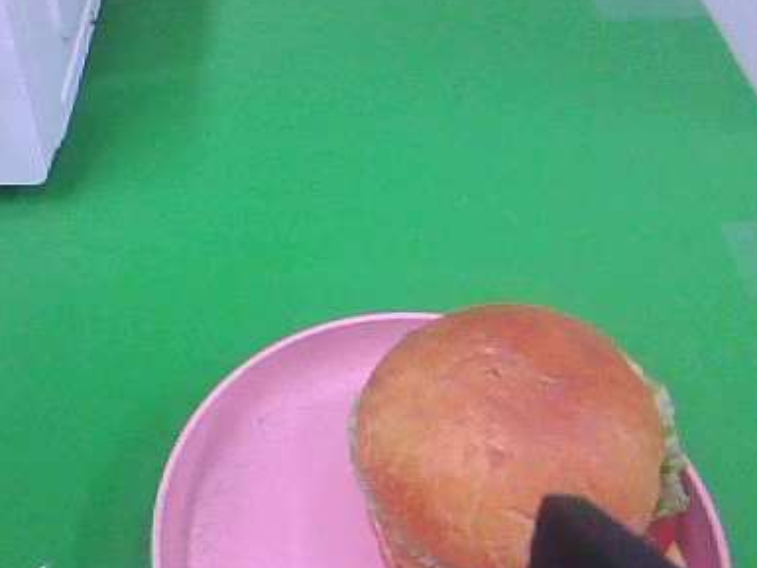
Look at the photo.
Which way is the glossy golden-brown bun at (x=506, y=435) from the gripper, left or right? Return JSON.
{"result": "right"}
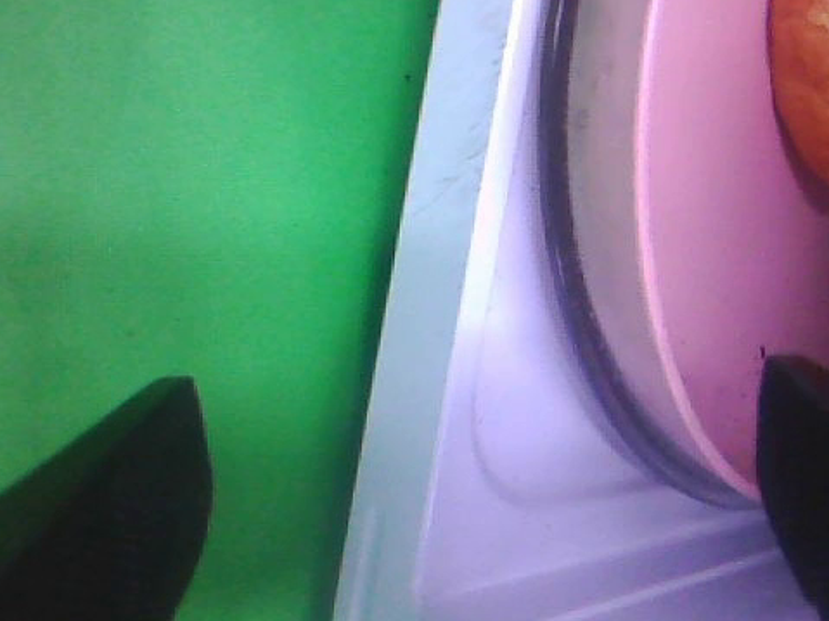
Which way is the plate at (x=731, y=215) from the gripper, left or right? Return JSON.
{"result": "right"}
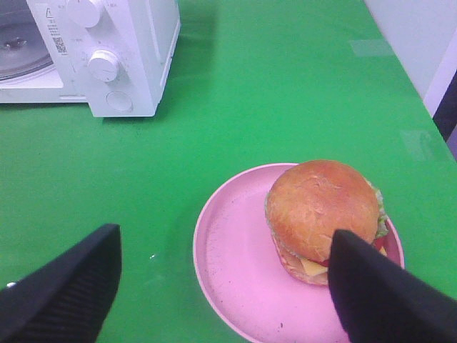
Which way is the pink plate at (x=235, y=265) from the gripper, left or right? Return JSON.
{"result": "right"}
